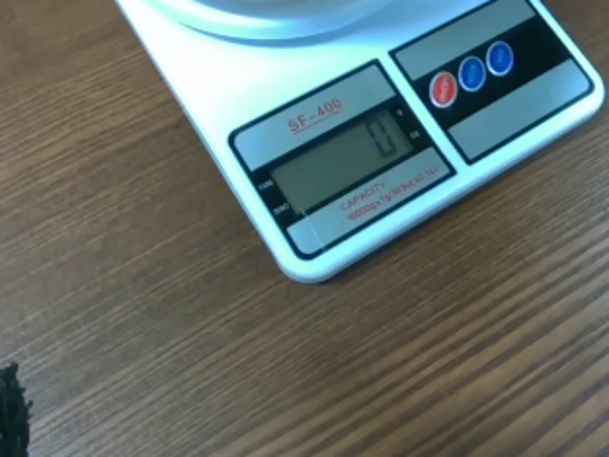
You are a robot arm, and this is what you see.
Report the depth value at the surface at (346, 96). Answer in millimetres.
roughly 240 millimetres
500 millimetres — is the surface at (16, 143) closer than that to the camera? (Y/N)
Y
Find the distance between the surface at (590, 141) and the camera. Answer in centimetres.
roughly 25.9 centimetres
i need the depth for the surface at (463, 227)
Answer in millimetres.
roughly 245 millimetres
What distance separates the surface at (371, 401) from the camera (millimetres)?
roughly 222 millimetres
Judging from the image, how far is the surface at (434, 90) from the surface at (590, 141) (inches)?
roughly 2.9 inches
